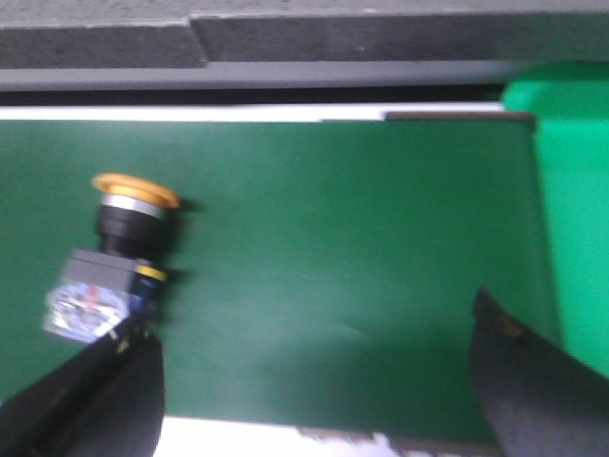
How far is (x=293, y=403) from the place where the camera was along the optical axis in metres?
0.215

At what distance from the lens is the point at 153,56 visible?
281mm

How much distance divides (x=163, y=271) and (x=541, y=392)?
7.41 inches

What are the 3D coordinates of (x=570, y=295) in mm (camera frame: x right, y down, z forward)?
(155, 39, 287)

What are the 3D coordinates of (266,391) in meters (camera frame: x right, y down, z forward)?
(-0.017, 0.072, 0.217)

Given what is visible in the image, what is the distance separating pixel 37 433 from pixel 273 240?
0.171 m

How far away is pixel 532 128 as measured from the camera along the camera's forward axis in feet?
0.811

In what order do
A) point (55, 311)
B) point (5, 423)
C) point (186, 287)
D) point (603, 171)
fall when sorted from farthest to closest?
point (603, 171) → point (186, 287) → point (55, 311) → point (5, 423)

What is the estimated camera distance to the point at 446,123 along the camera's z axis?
0.249 meters

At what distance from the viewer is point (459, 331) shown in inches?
8.58

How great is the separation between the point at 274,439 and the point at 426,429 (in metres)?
0.065

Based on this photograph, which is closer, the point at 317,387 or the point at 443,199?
the point at 317,387

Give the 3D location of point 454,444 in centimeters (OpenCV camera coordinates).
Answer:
(6.2, 8.9, 20.4)

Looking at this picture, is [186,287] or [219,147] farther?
[219,147]

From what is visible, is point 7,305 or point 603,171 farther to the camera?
point 603,171

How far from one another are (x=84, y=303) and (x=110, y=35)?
15.0 cm

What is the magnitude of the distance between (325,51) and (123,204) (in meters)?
0.142

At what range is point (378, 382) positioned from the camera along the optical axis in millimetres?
214

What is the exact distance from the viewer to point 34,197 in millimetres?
254

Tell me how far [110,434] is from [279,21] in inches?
8.69

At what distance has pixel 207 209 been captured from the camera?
245 mm

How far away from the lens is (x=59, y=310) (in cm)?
21.2

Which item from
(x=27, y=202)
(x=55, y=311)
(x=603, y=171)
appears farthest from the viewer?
(x=603, y=171)
